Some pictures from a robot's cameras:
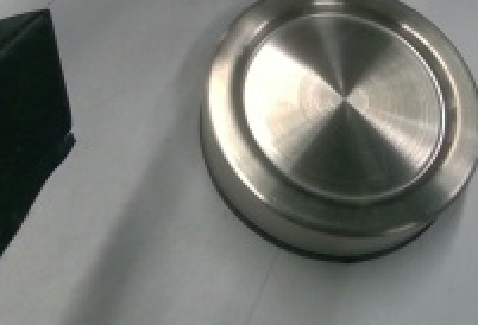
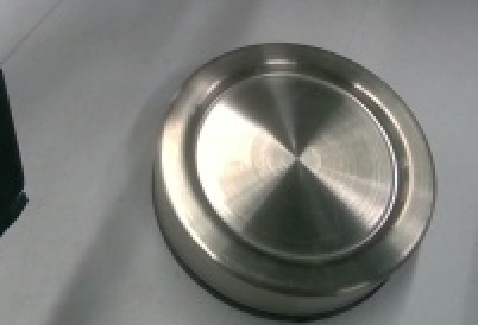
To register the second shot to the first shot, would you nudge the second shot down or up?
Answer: up
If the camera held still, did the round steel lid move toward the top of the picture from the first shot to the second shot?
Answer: no
